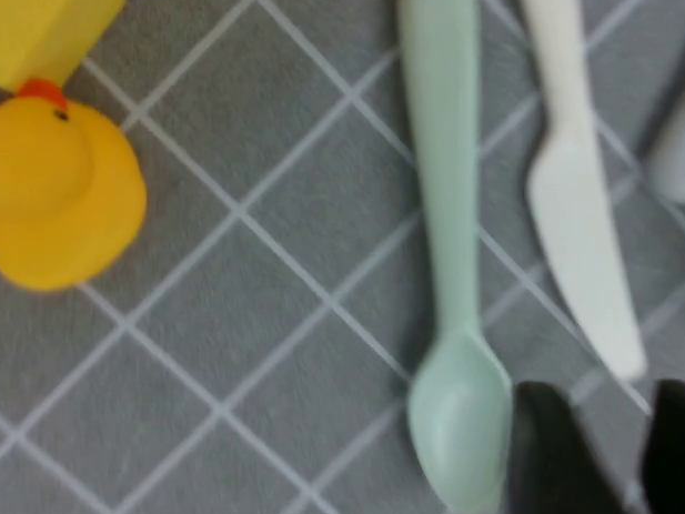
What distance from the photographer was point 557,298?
21.1 centimetres

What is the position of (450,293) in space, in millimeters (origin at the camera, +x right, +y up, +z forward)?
(32, -11, 197)

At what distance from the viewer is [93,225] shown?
180 mm

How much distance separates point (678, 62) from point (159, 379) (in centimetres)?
18.5

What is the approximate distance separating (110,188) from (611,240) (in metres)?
0.149

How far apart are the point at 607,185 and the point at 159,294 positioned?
0.142 metres

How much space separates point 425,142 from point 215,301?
3.11 inches

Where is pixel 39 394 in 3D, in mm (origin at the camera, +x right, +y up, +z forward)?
(-92, -42, 205)

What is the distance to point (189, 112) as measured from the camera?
197 millimetres

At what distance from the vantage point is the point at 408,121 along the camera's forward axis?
0.660ft

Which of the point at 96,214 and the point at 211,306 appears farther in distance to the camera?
the point at 211,306

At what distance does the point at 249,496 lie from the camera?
214 mm

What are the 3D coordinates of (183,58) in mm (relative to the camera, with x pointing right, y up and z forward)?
(-46, 57, 195)

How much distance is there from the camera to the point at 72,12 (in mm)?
164

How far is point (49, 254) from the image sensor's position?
0.175 m

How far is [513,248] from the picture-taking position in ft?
0.684

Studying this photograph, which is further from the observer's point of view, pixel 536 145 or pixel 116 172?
pixel 536 145

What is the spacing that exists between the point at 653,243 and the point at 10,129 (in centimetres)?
18.4

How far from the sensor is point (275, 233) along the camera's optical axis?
0.203 metres

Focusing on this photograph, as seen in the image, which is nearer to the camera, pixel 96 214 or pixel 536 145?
pixel 96 214

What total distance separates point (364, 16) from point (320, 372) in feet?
0.355
